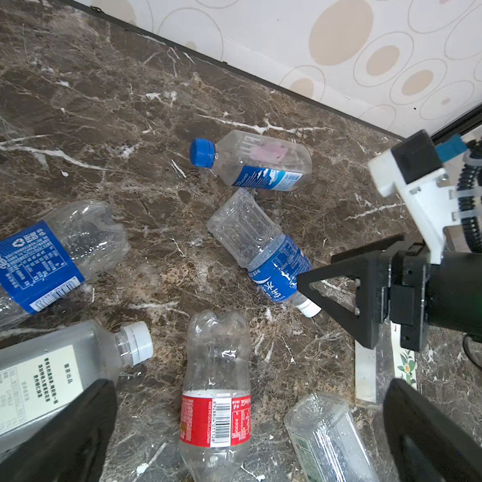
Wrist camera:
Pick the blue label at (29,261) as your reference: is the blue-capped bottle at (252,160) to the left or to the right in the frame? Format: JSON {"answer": "right"}
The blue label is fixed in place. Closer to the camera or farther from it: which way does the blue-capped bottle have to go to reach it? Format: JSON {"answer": "closer"}
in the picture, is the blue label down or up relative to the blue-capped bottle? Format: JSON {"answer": "down"}
